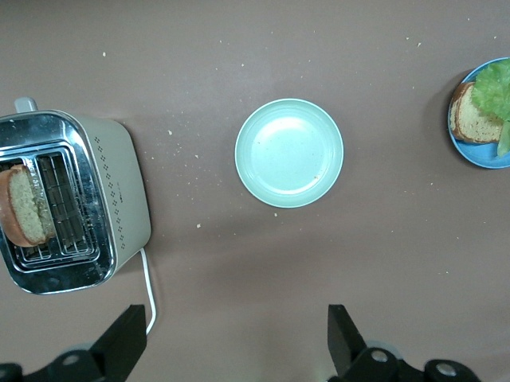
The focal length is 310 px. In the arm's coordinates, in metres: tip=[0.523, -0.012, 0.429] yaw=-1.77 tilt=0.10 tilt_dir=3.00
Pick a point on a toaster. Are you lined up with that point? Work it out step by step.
Toaster: at (80, 161)
Where the gripper would land: (250, 185)
Gap right in the picture ≈ -0.219 m
Gap up in the picture ≈ 0.064 m
Picture right, in the arm's axes = (cos(yaw), sin(yaw)) = (cos(-1.77), sin(-1.77)) = (-0.198, -0.980)
Picture up, in the arm's axes = (-sin(yaw), cos(yaw)) = (0.980, -0.198)
Move = gap right * picture right + gap up * picture up = -0.219 * (-0.198, -0.980) + 0.064 * (0.980, -0.198) = (0.106, 0.202) m
Target = tip + move = (0.523, -0.012) + (0.106, 0.202) = (0.629, 0.190) m
Distance to move = sqrt(0.106^2 + 0.202^2) = 0.228 m
Lined up (within 0.02 m)? 0.228 >= 0.02, so no
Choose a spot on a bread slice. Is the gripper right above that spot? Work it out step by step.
Bread slice: at (25, 220)
Where the gripper would land: (250, 185)
Gap right in the picture ≈ -0.281 m
Gap up in the picture ≈ -0.008 m
Picture right, in the arm's axes = (cos(yaw), sin(yaw)) = (cos(-1.77), sin(-1.77)) = (-0.198, -0.980)
Picture up, in the arm's axes = (-sin(yaw), cos(yaw)) = (0.980, -0.198)
Move = gap right * picture right + gap up * picture up = -0.281 * (-0.198, -0.980) + (-0.008) * (0.980, -0.198) = (0.048, 0.277) m
Target = tip + move = (0.523, -0.012) + (0.048, 0.277) = (0.571, 0.265) m
Distance to move = sqrt(0.048^2 + 0.277^2) = 0.281 m
Lined up (within 0.02 m)? 0.281 >= 0.02, so no
